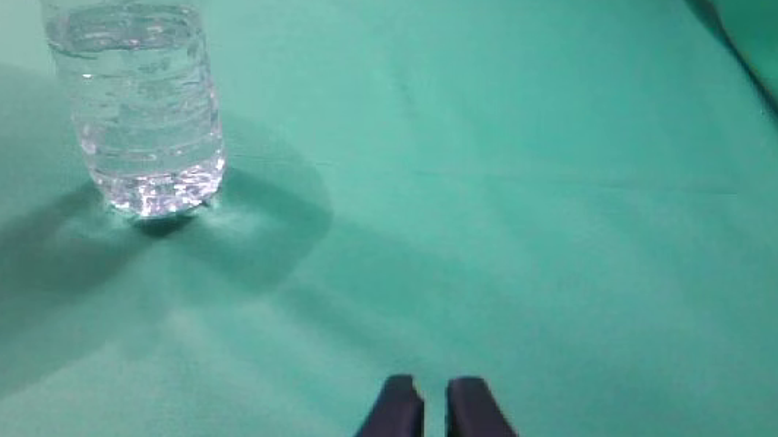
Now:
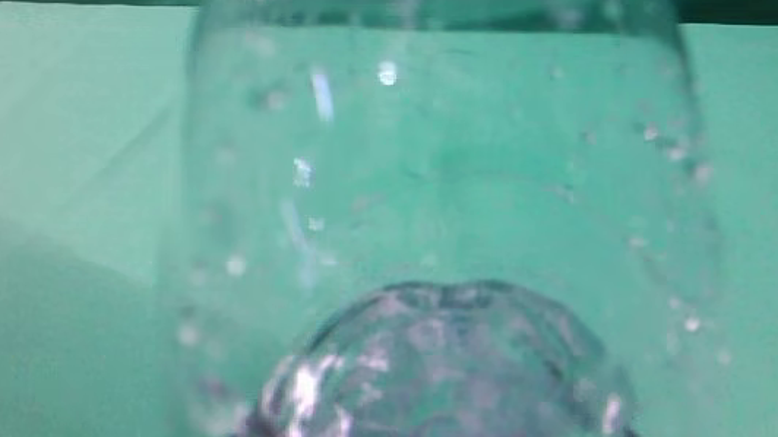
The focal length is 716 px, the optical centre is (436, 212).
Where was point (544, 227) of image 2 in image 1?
[239, 38]
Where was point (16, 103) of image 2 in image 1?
out of view
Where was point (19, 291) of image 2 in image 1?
out of view
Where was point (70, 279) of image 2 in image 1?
out of view
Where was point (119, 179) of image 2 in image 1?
out of view
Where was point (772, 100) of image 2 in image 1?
out of view
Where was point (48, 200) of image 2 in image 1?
out of view
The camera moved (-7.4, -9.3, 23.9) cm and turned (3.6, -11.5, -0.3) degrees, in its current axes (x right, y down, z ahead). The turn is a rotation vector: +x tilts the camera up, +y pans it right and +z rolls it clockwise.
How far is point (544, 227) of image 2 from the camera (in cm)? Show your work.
Match in image 1: (239, 38)
Lens distortion: small
Without the rotation = (239, 38) rotated by (-3.6, 11.5, 0.3) degrees = (390, 89)
Disparity in x = 390 - 544 = -154 px
Pixels from centre = 390 - 436 = -46 px
Depth = (focal length * move right - pixels from centre * move ahead) / disparity = (716 * (-7.4) - (-46) * 23.9) / (-154) = (-5298.4 - (-1099.4)) / (-154) = -4199 / (-154) = 27.3 cm
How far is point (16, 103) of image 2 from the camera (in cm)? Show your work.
Match in image 1: out of view, so can't triangulate
Estimated depth ~ 40.1 cm
